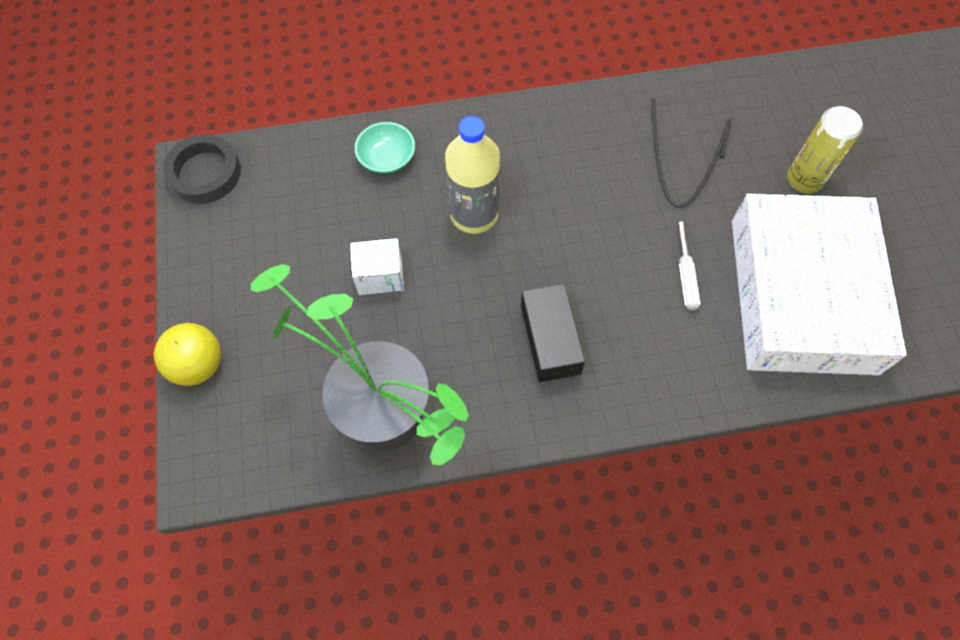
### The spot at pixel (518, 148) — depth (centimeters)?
114.3

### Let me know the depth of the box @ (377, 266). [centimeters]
100.0

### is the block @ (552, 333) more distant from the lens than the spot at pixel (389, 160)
No

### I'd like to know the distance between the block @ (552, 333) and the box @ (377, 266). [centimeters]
24.4

